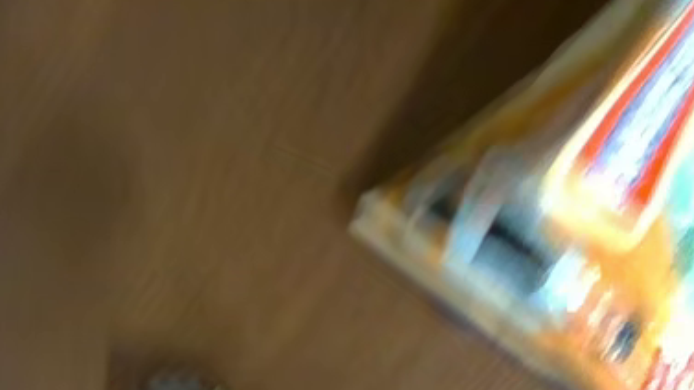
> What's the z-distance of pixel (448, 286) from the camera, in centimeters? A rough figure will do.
about 21cm
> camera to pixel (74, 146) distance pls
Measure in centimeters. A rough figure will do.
about 26cm
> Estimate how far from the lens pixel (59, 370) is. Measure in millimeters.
about 268mm
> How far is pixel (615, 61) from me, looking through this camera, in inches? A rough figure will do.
about 7in
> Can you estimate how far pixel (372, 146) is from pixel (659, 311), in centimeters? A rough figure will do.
about 12cm
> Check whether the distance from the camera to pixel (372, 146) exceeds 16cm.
yes
